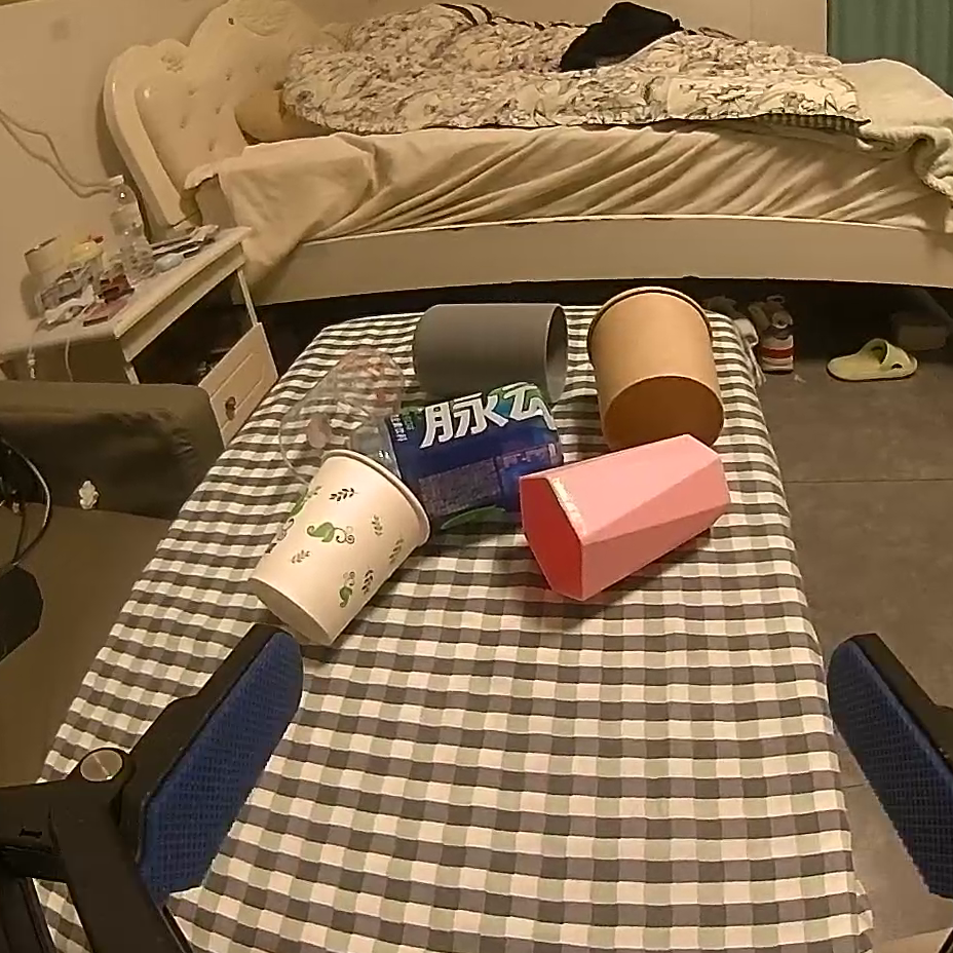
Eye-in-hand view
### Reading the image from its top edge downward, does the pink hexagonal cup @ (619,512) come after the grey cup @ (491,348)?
yes

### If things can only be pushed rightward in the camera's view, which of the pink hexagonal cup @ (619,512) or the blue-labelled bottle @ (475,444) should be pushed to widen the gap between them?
the pink hexagonal cup

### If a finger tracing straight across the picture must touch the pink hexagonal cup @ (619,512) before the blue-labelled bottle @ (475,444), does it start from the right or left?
right

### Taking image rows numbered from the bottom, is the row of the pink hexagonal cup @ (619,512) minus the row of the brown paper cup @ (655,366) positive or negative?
negative

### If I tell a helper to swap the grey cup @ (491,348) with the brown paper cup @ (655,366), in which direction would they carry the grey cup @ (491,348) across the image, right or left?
right

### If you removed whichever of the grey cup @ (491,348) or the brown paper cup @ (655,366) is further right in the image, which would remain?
the grey cup

